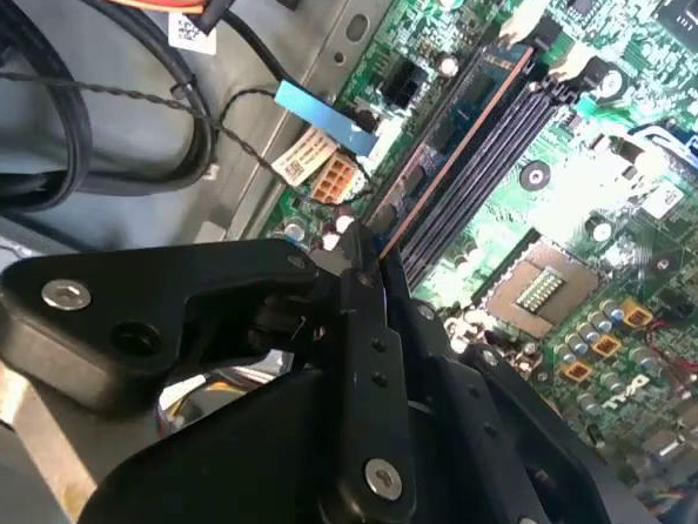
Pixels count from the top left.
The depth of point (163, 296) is 3.1 in.
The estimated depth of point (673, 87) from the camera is 6.4 in.
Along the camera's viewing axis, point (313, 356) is 4.1 in out.
